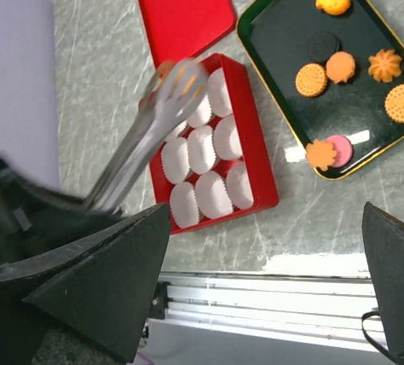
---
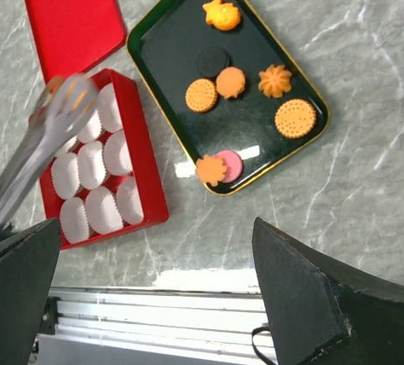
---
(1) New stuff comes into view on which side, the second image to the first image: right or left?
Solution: left
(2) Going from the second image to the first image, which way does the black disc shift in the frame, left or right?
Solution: right
